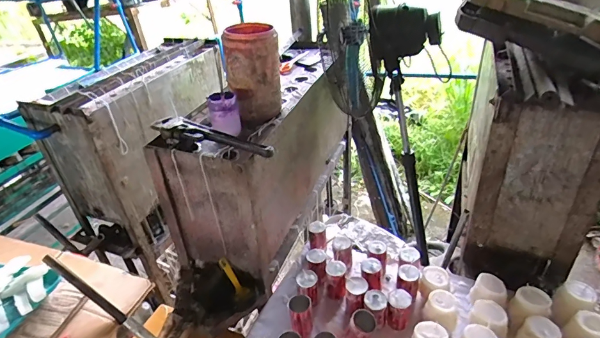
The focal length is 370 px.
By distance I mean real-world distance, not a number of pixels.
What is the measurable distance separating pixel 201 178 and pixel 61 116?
2.049 ft

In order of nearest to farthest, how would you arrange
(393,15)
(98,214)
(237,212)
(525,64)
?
(237,212), (525,64), (393,15), (98,214)

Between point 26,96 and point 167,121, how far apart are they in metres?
1.272

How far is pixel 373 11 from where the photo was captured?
1.040 m

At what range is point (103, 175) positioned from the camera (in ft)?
3.984

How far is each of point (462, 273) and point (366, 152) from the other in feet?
2.503

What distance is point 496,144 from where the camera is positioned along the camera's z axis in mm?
836

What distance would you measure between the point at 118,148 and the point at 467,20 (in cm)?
108.6

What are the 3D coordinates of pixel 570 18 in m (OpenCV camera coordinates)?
(0.604, -0.335, 0.832)

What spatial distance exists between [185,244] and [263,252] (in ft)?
0.741

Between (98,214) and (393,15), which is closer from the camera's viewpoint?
(393,15)

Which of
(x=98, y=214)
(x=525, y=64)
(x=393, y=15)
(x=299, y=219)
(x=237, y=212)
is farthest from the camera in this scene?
(x=98, y=214)

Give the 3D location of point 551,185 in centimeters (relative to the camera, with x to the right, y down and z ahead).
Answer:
(58.5, 3.8, 86.4)

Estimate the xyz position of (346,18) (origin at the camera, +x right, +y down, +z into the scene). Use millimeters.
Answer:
(141, -456, 1131)

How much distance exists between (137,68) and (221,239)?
769 millimetres

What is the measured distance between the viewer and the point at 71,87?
1.338 meters

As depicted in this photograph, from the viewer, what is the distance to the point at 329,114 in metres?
1.230

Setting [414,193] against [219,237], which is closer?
[219,237]

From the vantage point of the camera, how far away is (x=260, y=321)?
0.918 m

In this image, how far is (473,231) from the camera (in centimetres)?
99.4

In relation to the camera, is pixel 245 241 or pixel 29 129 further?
pixel 29 129

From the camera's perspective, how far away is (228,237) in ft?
2.917

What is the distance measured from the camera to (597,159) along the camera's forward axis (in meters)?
0.802
